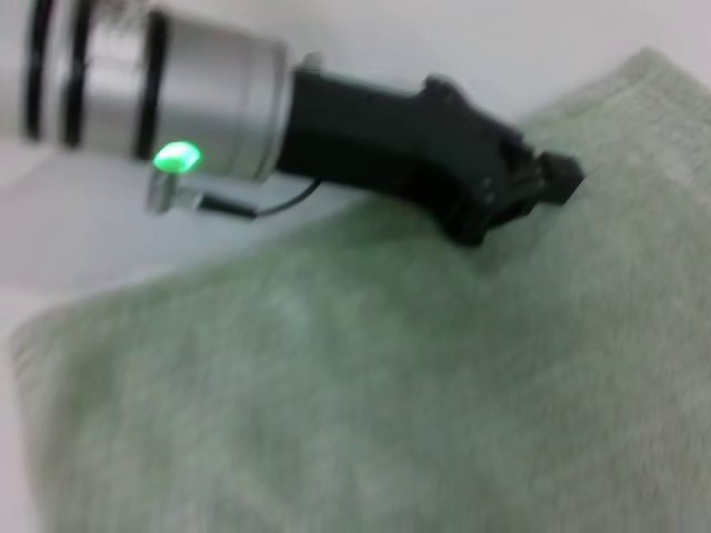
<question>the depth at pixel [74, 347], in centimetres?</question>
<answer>29.9 centimetres</answer>
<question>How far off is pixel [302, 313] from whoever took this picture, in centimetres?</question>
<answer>30.3 centimetres</answer>
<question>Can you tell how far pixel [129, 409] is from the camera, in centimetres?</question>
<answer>28.3 centimetres</answer>
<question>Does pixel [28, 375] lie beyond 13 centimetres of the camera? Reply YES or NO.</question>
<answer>YES</answer>
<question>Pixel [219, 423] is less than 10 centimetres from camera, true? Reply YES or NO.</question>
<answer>NO</answer>
